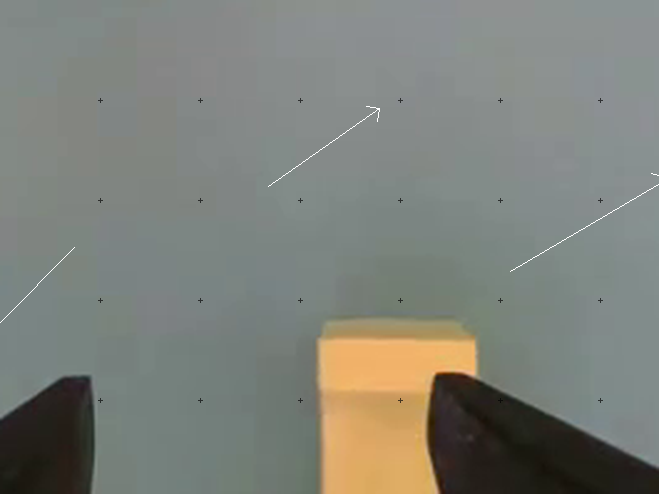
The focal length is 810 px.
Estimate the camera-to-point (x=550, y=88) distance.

Approximately 18.0 cm.

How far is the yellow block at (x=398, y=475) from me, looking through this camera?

Approximately 16.3 cm.

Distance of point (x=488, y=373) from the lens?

Approximately 18.3 cm.

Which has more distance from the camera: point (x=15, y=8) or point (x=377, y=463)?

Point (x=15, y=8).

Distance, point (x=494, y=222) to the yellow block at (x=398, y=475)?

Approximately 5.8 cm.

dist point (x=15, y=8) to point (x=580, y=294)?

Approximately 14.5 cm.

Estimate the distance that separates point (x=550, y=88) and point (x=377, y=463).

Approximately 8.6 cm.

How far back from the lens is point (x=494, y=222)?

Approximately 18.2 cm.

